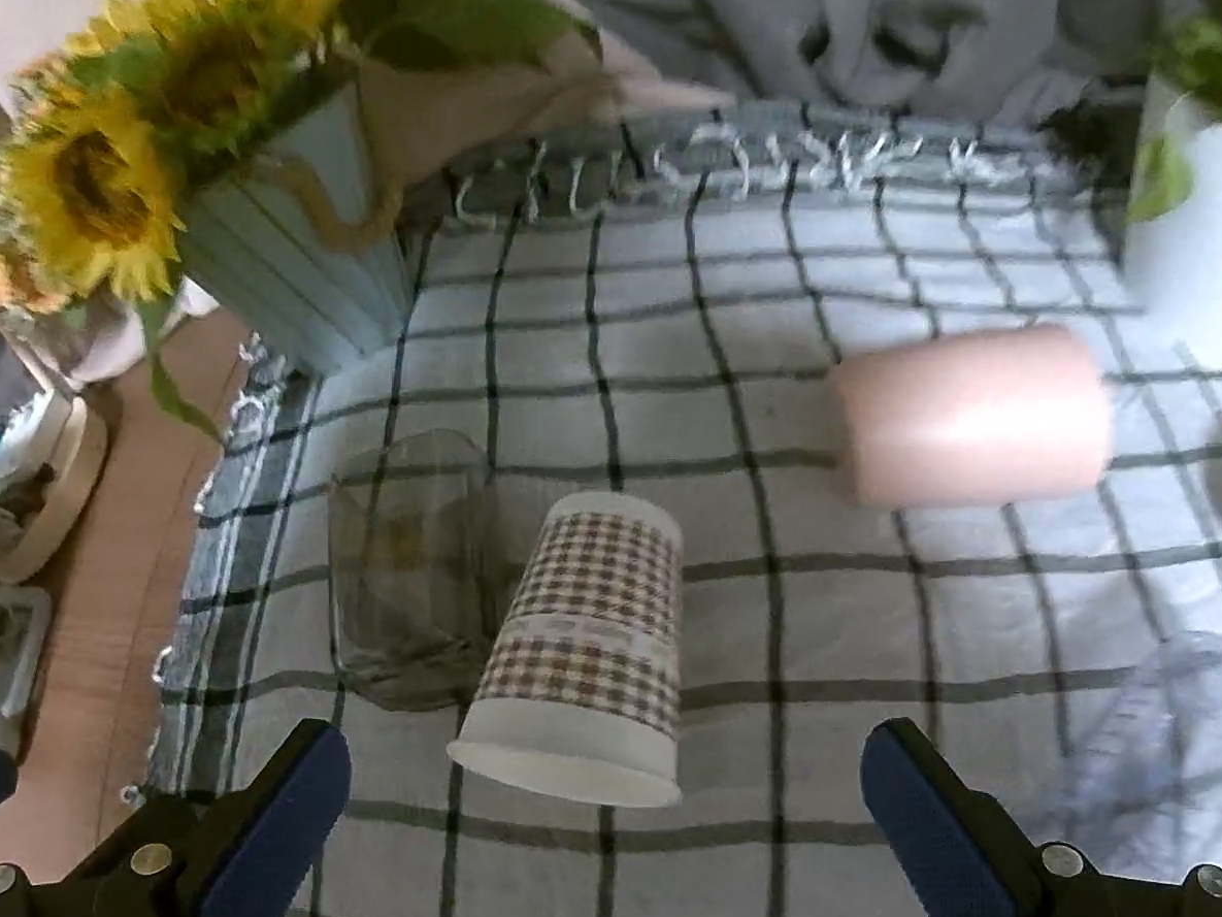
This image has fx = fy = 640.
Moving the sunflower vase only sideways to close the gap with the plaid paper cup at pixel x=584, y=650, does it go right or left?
right
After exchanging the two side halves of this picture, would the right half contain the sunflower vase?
yes
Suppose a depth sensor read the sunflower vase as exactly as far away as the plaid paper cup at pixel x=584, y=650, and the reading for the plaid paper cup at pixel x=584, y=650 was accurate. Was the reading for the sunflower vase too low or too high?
too low
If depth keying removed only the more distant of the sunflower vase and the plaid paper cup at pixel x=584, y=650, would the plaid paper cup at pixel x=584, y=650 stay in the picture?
yes
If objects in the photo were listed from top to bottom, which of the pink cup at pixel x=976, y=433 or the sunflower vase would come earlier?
the sunflower vase
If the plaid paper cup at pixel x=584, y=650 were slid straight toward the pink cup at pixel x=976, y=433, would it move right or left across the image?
right
